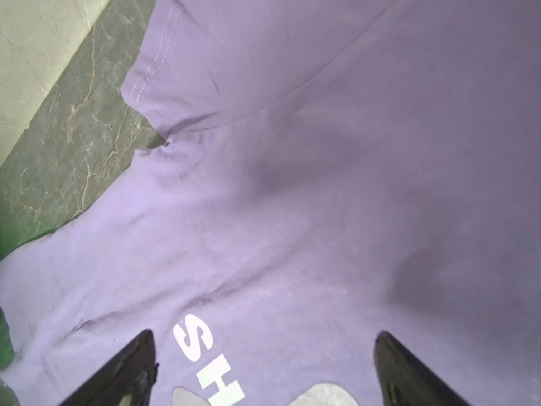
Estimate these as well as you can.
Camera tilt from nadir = 27 deg
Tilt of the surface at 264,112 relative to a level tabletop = 0 deg
